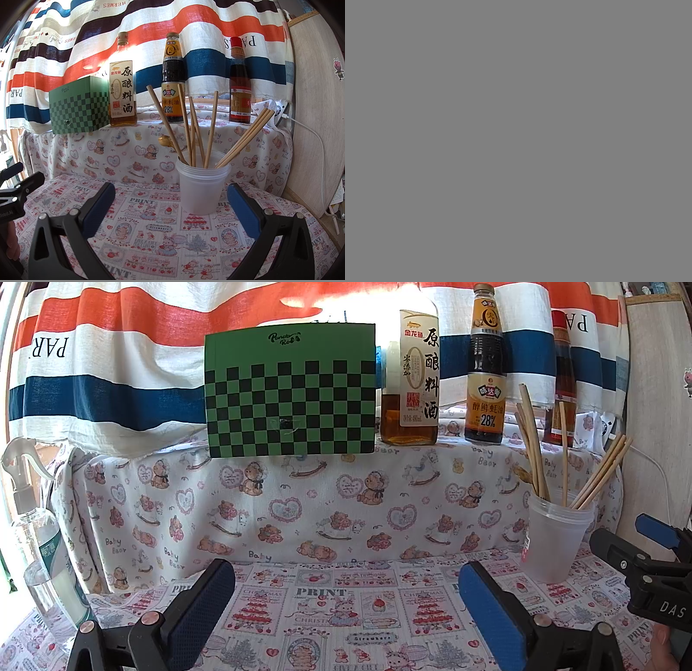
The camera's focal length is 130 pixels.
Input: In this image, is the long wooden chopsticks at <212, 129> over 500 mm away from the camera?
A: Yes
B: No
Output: B: No
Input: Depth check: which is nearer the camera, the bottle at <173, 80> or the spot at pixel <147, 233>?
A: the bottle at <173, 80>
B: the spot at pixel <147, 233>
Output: B: the spot at pixel <147, 233>
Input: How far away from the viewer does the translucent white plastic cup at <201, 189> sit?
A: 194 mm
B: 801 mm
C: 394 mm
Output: A: 194 mm
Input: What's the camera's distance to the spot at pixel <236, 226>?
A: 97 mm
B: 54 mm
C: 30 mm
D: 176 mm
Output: D: 176 mm
